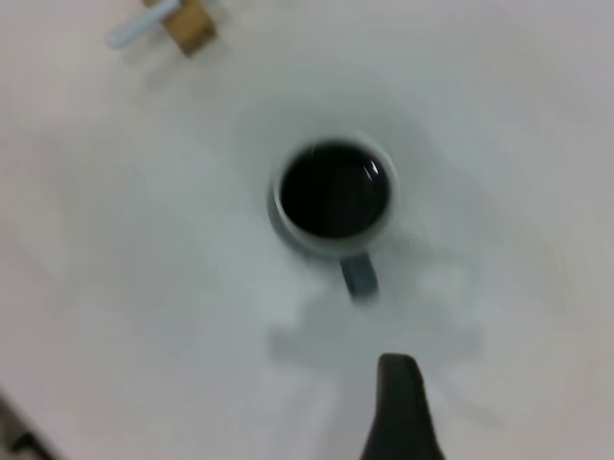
In three-dimensional space, how far apart are pixel column 258, row 64 and pixel column 212, row 435? Answer: 30.0 cm
In the actual world, pixel column 146, row 38 is how far from pixel column 442, row 440? Answer: 40.2 cm
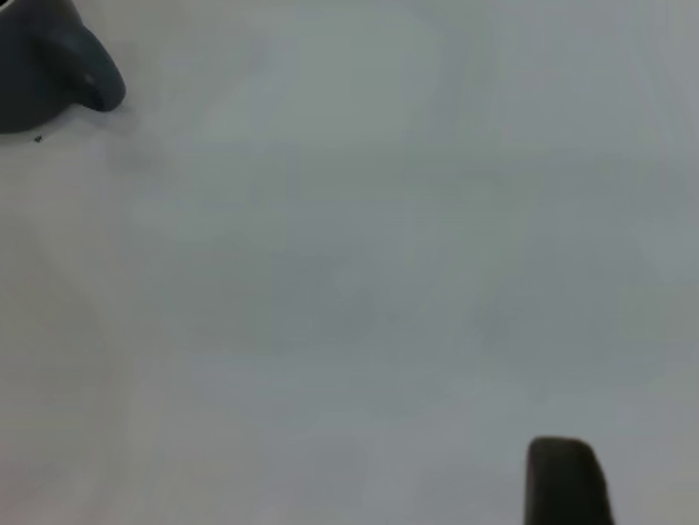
In three-dimensional space, how far apart are pixel column 384, row 183 and pixel column 356, row 417? Answer: 13.6 cm
In the actual world, pixel column 80, row 220 is how far from pixel column 462, row 108? Answer: 22.2 cm
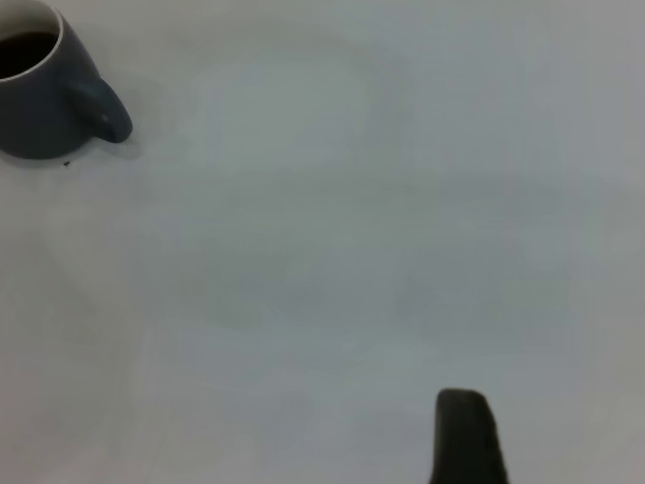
In three-dimensional space, how far apart are pixel column 68, row 273 and pixel column 15, row 428? Answer: 10.8 cm
In the actual world, pixel column 442, row 277 is how far from pixel column 193, row 109? Answer: 23.7 cm
